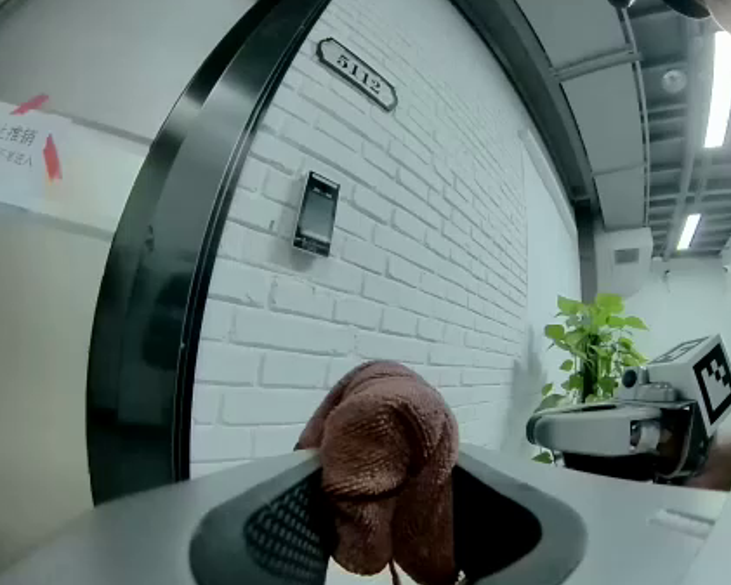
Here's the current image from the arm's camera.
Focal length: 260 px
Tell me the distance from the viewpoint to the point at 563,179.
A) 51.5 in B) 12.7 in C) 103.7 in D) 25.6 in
C) 103.7 in
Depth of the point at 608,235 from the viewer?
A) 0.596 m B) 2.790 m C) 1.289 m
B) 2.790 m
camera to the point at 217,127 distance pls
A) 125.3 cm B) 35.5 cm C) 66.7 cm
B) 35.5 cm
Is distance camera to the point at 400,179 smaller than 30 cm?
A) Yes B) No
B) No
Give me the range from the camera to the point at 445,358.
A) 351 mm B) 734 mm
B) 734 mm
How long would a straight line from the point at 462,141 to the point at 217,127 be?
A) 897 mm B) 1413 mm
A) 897 mm
